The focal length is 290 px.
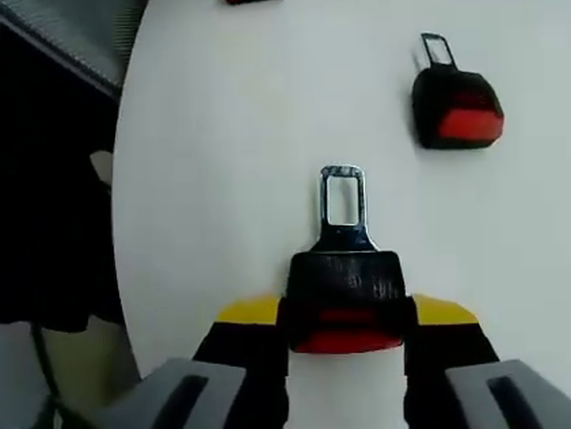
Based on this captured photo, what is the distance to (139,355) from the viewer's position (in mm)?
129

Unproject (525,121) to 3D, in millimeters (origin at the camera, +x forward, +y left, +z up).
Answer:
(153, -180, 67)

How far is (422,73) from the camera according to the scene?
13.8 cm

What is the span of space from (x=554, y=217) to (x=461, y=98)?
11.4 cm

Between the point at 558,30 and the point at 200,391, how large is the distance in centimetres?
49.6

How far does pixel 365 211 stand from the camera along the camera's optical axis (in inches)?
5.48

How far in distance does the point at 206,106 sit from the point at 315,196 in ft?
0.282

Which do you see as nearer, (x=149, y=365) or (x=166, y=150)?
(x=149, y=365)

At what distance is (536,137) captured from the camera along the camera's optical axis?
15.0cm

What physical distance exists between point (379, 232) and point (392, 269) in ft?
0.089

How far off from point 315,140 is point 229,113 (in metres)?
0.053

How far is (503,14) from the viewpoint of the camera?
189 mm

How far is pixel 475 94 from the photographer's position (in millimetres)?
122

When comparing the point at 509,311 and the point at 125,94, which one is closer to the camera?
the point at 509,311

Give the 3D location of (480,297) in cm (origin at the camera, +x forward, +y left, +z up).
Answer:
(12.7, -10.4, -5.0)

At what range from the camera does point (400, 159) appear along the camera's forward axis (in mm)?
149

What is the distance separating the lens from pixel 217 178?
0.491 ft

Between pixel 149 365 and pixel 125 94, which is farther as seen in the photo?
pixel 125 94

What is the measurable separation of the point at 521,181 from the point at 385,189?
10.1 cm

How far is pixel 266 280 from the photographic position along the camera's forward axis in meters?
0.136

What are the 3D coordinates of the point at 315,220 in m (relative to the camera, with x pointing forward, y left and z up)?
(0.142, -0.015, -0.003)
